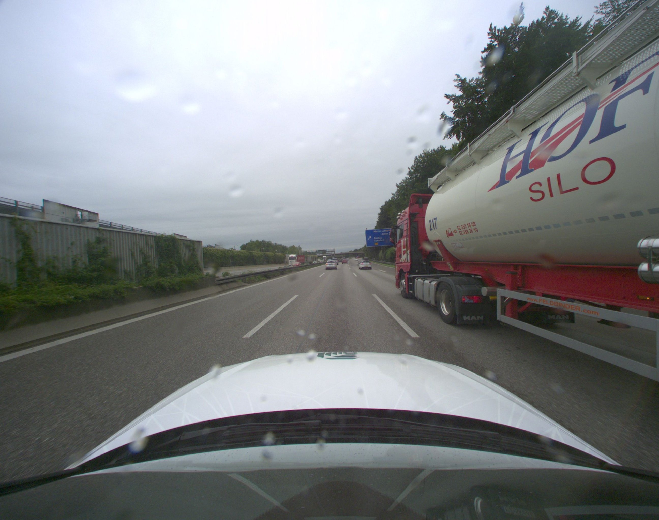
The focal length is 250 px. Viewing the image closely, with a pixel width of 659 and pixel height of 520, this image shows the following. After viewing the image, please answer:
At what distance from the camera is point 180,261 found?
1106 centimetres

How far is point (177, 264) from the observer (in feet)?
35.6

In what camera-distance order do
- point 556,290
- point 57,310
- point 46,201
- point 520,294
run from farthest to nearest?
point 46,201
point 57,310
point 520,294
point 556,290

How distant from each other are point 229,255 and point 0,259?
185 ft

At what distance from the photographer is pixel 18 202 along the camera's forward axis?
142ft

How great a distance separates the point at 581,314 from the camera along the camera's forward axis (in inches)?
174

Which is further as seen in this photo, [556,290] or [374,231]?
[374,231]

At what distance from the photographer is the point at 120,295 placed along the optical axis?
7.03 meters

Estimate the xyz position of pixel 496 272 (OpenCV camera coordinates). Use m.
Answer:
(3.16, 0.26, 4.79)

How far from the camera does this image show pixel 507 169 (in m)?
3.67

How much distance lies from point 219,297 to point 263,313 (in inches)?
163

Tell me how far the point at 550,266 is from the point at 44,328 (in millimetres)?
9341

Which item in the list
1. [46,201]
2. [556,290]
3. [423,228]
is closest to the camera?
[556,290]

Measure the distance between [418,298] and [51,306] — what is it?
932cm

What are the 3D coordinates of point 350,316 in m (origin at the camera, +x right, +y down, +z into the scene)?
(0.45, 1.55, 6.63)

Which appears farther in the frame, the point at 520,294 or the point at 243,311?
the point at 243,311

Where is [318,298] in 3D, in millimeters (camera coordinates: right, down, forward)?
(-634, 1584, 9787)

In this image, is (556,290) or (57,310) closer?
(556,290)

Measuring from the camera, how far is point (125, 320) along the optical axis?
6.58 metres

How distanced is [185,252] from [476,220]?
12.0 meters

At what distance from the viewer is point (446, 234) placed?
585 cm

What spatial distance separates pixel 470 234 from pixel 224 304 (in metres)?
7.88

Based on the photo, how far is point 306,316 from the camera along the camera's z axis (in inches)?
263
